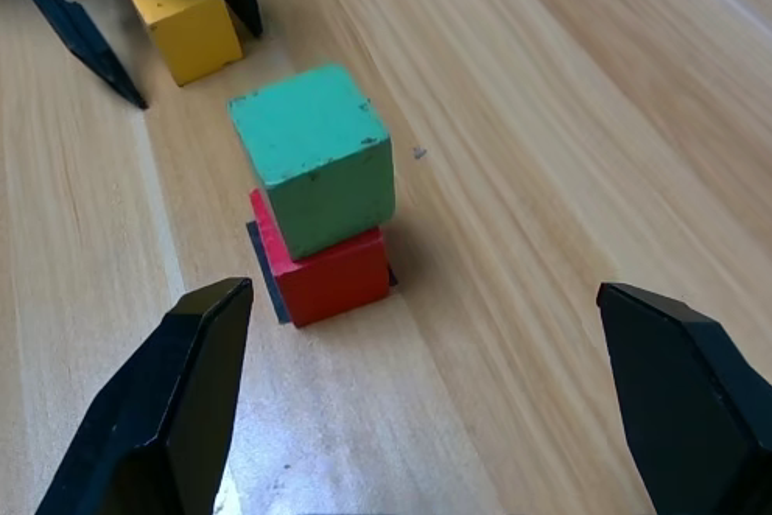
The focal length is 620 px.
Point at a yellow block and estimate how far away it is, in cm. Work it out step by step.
Position in the image: (181, 7)
Endpoints: (151, 36), (221, 1)
Size in pixels = sqrt((221 - 151)^2 + (36 - 1)^2) = 78 px
Real size ≈ 3.7 cm
Depth = focal length * real size / size in pixels = 620 * 3.7 / 78 = 29.4 cm
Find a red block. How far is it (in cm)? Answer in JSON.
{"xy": [346, 276], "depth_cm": 22.1}
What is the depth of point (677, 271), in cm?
23.5
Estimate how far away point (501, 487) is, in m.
0.20
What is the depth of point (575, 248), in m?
0.24
